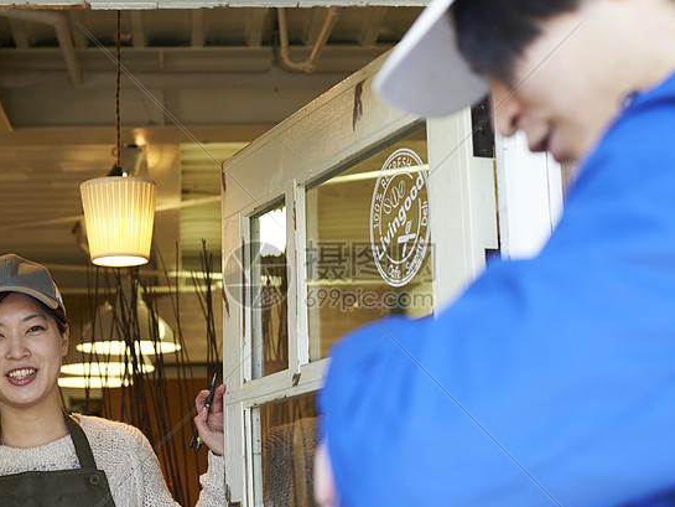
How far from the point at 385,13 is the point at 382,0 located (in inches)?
89.4

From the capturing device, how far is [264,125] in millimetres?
4593

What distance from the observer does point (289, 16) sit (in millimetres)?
4133

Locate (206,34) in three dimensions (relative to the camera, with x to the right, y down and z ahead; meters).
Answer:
(-0.56, -0.94, 4.35)

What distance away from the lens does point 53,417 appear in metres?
2.67

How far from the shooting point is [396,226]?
193cm

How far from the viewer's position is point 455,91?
0.93 meters

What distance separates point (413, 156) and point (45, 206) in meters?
5.28

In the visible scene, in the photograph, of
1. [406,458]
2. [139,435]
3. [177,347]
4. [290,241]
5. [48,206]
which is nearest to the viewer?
[406,458]

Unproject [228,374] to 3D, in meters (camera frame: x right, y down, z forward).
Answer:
(-0.28, 0.31, 2.55)

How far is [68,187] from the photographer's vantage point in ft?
21.0

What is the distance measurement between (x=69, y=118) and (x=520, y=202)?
3.45 meters

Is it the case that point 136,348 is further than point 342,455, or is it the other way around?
point 136,348

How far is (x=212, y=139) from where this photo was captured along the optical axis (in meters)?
4.76

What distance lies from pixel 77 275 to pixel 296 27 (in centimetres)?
430

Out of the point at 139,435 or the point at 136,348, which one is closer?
the point at 139,435

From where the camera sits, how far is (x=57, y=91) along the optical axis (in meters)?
4.66

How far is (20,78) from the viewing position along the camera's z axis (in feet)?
14.8

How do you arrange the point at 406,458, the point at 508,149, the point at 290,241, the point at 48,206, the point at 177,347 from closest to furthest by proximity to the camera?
the point at 406,458 → the point at 508,149 → the point at 290,241 → the point at 177,347 → the point at 48,206

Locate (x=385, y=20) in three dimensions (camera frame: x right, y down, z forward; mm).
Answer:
(196, -946, 4136)

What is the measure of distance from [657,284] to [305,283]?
1711mm

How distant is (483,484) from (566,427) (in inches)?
2.2

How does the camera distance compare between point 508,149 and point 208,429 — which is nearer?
point 508,149
